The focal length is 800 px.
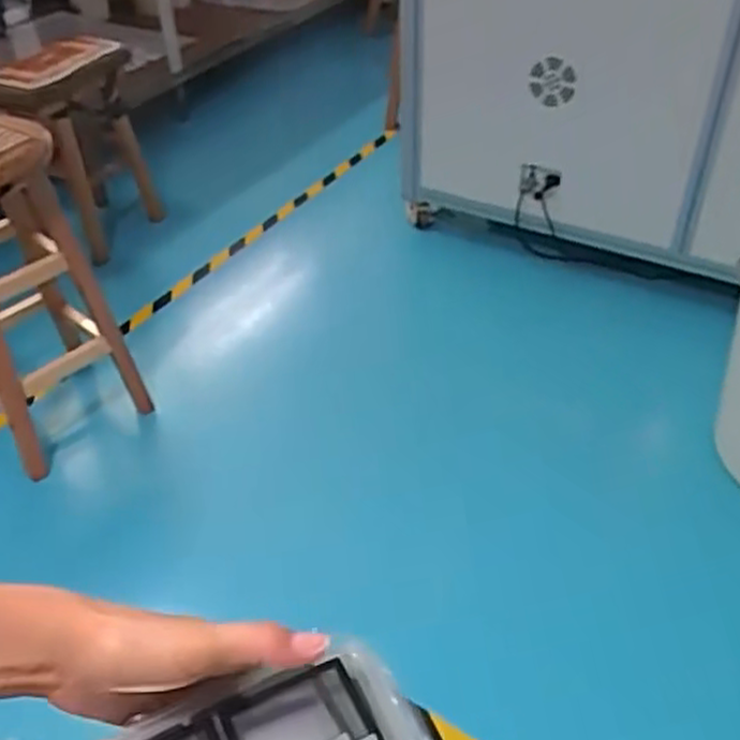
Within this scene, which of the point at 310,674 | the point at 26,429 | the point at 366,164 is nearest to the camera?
the point at 310,674

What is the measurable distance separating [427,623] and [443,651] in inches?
3.24

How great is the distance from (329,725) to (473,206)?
1.96m

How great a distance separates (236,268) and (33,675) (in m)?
1.92

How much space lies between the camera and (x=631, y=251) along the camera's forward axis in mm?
1978

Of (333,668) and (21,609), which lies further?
(333,668)

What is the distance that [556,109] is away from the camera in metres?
1.88

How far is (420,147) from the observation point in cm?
235.7

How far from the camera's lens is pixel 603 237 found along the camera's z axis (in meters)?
2.00

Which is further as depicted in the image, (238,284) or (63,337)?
(238,284)

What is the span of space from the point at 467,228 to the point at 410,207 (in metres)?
0.17

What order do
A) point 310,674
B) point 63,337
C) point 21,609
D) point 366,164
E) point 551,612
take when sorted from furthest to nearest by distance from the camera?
point 366,164
point 551,612
point 63,337
point 310,674
point 21,609

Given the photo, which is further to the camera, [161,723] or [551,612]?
[551,612]

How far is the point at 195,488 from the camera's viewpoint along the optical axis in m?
1.96

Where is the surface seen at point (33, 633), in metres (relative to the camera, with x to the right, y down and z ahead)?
(-0.142, 0.111, 0.328)

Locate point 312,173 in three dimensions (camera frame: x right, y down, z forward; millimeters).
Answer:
(-183, -615, 2528)

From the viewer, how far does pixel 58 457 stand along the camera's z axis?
1.86 metres

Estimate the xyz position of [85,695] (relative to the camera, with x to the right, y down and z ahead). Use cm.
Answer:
(-12.6, 14.4, 34.2)

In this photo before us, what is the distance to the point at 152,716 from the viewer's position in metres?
0.36

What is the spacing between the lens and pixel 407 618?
7.031ft

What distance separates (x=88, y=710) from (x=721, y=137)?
1.64 metres

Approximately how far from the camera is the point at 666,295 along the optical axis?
78.65 inches

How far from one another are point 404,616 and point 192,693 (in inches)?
73.64
